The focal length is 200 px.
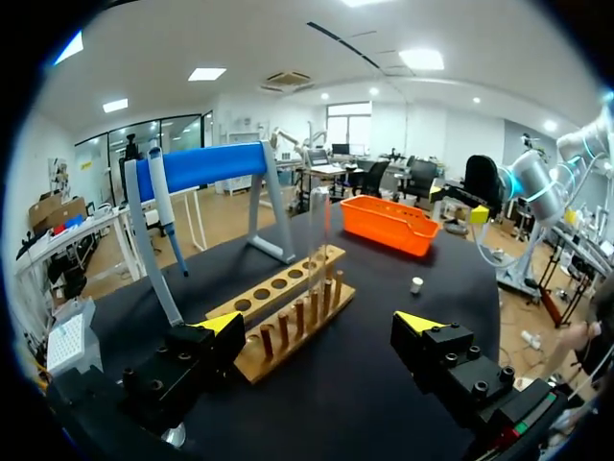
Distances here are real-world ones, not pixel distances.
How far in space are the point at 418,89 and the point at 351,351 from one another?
476.3 centimetres

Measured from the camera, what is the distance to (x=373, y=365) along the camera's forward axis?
234 millimetres

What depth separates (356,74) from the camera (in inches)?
116.03

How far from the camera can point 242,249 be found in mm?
519

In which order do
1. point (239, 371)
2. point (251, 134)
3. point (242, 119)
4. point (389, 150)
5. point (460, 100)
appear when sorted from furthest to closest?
point (389, 150) > point (251, 134) > point (242, 119) > point (460, 100) > point (239, 371)

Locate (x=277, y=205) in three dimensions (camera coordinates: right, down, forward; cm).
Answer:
(-8.5, -7.6, 42.7)

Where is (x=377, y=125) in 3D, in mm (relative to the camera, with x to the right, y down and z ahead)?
(1664, -3182, 4819)

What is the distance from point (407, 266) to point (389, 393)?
32.1cm

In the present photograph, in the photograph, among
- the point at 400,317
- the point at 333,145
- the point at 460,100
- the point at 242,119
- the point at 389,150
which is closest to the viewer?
the point at 400,317

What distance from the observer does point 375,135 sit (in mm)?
4978

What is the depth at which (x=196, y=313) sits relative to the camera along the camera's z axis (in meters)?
0.301

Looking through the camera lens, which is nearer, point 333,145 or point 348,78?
point 348,78

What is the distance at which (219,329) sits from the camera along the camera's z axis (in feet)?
0.251

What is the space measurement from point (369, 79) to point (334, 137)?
3037 mm

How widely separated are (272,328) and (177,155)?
0.317 m

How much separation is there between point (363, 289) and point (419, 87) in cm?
450.2

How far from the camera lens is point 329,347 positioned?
0.874 ft

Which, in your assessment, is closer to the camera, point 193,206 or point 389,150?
point 193,206

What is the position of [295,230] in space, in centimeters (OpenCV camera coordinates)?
(-6.8, -2.9, 62.7)

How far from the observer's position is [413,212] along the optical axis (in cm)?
59.6

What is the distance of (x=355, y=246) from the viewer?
54.8 centimetres

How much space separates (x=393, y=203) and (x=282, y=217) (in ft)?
1.272

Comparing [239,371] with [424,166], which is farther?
[424,166]
